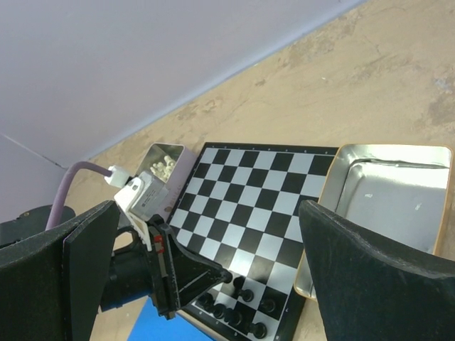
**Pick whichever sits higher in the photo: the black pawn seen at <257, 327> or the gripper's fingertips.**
The gripper's fingertips are higher in the photo.

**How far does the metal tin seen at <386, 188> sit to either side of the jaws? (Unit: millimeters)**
Something like 209 mm to the right.

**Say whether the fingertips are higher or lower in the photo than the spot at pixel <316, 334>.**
The fingertips are higher in the photo.

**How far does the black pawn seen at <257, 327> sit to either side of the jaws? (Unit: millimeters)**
Something like 54 mm to the right.

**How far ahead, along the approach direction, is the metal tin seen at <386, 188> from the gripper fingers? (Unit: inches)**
About 5.3 in along the axis.

